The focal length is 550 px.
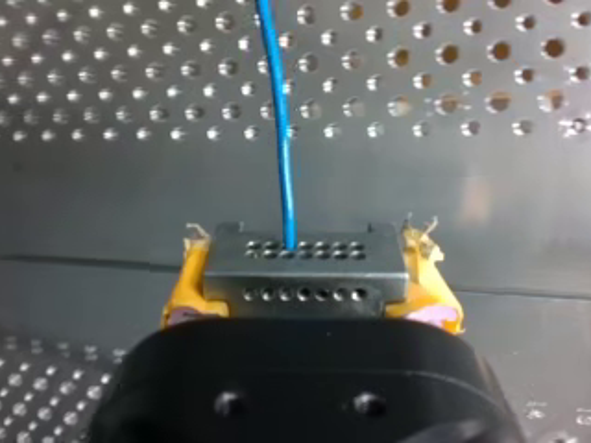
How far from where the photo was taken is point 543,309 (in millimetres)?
236

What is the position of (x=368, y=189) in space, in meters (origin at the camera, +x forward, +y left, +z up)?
(0.252, -0.033, 0.015)

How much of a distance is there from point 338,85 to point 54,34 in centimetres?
15.5

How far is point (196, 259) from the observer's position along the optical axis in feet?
0.421

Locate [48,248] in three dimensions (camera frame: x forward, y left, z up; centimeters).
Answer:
(32.0, 14.1, -1.5)

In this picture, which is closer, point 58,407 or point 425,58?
point 425,58

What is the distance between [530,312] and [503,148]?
7.2 cm

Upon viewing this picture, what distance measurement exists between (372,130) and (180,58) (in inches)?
3.95

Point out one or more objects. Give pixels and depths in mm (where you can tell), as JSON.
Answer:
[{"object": "blue cable", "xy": [283, 120]}, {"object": "grey connector", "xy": [301, 268], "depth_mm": 116}]

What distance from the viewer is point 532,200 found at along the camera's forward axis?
0.230 m

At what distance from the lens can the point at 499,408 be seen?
0.245ft

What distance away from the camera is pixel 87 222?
30.7 cm

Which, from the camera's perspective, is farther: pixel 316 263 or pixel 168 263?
pixel 168 263

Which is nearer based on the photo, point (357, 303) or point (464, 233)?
point (357, 303)

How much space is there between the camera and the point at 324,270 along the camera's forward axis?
115mm

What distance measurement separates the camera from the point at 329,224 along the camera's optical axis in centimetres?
26.1

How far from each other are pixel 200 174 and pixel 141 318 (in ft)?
0.299

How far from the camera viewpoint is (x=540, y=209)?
22.9cm
